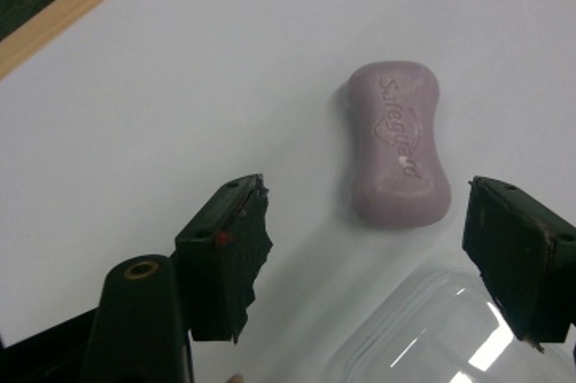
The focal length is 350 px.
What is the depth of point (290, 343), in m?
0.18
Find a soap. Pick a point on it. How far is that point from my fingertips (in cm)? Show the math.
Where the fingertips would meet: at (364, 213), depth ~ 11.4 cm
Soap: at (399, 190), depth ~ 16.9 cm
Forward = object depth - fingertip depth = 16.9 - 11.4 = 5.5 cm
Right of the fingertips ~ 2.2 cm
Down from the fingertips ~ -0.7 cm
Distance = sqrt(forward**2 + right**2 + down**2) = sqrt(5.5**2 + 2.2**2 + (-0.7)**2) = 6.0 cm
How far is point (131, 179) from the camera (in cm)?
21.0
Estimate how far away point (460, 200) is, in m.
0.20
